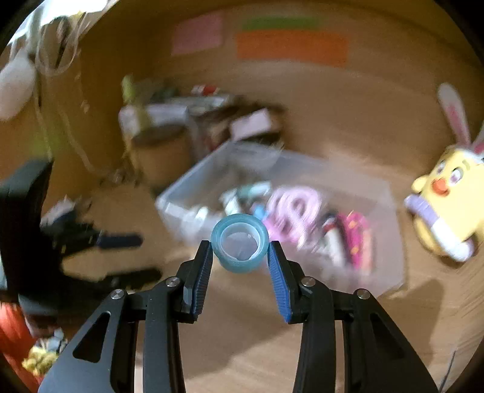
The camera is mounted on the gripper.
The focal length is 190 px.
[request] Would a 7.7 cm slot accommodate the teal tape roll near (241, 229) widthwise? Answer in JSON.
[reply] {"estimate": true}
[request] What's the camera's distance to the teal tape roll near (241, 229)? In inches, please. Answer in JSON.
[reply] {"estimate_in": 5.0}
